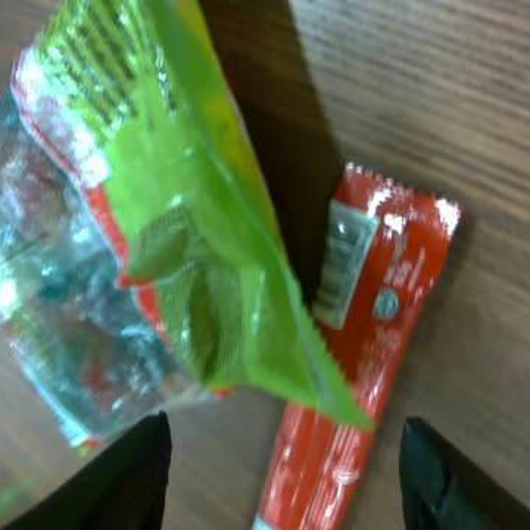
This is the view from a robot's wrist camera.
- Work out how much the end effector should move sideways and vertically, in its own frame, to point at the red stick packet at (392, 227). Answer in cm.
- right: 2.8 cm, then up: 2.8 cm
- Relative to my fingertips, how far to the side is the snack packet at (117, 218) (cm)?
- left: 5.1 cm
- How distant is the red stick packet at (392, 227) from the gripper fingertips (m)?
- 0.060 m
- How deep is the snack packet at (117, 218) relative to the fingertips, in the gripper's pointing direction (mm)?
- 64 mm
